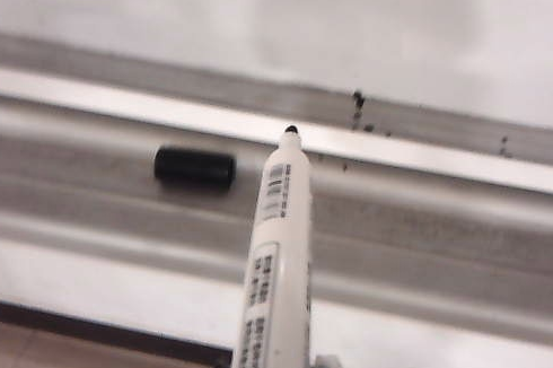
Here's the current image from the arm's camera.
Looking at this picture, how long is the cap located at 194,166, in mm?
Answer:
I'd put the cap located at 194,166 at 34 mm.
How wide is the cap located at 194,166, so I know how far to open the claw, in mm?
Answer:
Around 19 mm, I'd say.
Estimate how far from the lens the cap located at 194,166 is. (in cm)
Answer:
I'd estimate 21.7 cm.
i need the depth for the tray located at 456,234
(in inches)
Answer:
Close to 8.5 in.
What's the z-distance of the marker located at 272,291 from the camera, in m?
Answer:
0.104 m, roughly.
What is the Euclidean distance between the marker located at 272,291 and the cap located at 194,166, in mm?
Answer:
~124 mm
